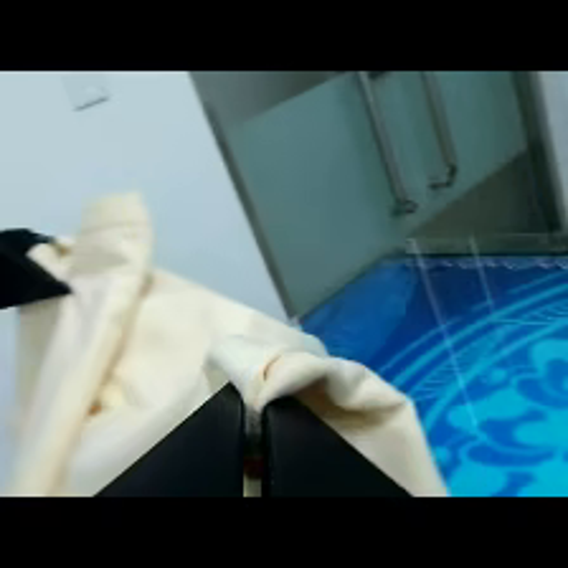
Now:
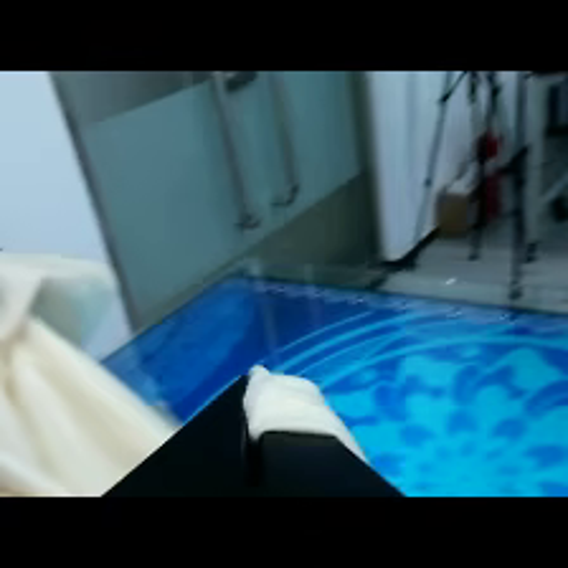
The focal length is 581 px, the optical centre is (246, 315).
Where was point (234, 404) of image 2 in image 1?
on the gripper
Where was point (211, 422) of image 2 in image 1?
on the gripper
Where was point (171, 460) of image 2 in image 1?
on the gripper
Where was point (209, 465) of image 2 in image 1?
on the gripper
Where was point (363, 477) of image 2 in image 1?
on the gripper
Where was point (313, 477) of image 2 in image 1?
on the gripper
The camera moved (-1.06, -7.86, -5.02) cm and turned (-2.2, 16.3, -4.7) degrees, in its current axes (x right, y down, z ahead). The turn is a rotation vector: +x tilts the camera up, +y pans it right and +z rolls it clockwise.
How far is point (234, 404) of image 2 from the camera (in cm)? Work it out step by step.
In image 1: it moves with the camera, so can't triangulate
Depth ~ 16.8 cm
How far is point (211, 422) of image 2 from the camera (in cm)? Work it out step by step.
In image 1: it moves with the camera, so can't triangulate
Depth ~ 15.5 cm
